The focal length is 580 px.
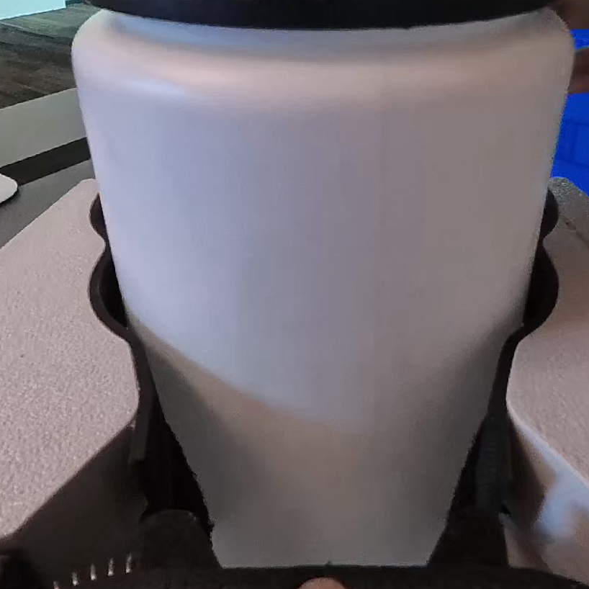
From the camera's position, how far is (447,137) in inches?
2.34

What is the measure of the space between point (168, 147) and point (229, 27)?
1.5 cm

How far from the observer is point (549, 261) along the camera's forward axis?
9.5 cm

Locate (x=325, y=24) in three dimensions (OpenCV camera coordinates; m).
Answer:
(0.003, -0.026, 0.054)

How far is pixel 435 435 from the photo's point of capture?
0.291 ft

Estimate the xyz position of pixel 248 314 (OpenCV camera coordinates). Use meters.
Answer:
(-0.006, 0.002, 0.074)

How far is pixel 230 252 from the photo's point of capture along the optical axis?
0.227 feet

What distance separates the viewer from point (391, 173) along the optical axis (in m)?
0.061

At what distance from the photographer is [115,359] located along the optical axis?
0.270ft

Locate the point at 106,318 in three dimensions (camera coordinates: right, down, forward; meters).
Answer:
(-0.028, 0.003, 0.090)

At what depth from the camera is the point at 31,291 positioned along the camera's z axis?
0.094 m

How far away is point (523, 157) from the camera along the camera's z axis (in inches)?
2.65

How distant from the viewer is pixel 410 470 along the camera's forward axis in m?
0.091
